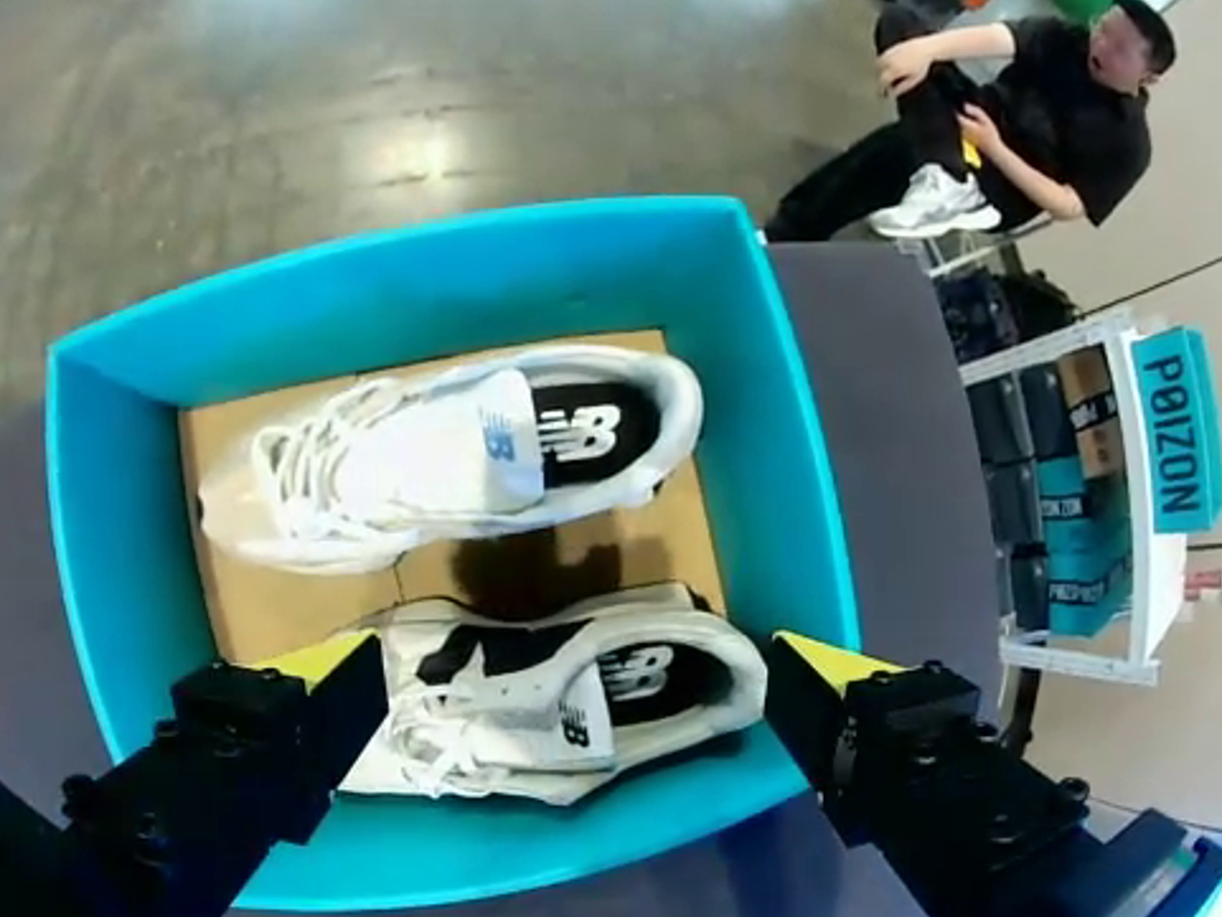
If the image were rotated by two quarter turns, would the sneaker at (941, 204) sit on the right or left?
left
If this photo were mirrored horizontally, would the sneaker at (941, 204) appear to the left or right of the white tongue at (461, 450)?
left
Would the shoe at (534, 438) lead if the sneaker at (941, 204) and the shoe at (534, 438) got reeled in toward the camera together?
yes
